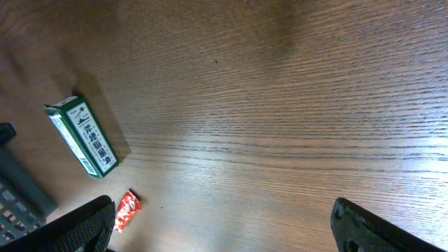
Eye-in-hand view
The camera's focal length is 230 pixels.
[request] How wide is the green box @ column 71, row 114, for grasping purposes (millimeters)?
[reply] A gripper closing on the green box @ column 71, row 114 needs an opening of about 39 millimeters.
[request] how far away is the barcode @ column 86, row 163 from the camera in this shot
In millimeters, please.
[reply] The barcode @ column 86, row 163 has a depth from the camera of 266 millimeters.
[request] how big is the green box @ column 71, row 114 lengthwise
In millimeters, please.
[reply] The longest side of the green box @ column 71, row 114 is approximately 98 millimeters.
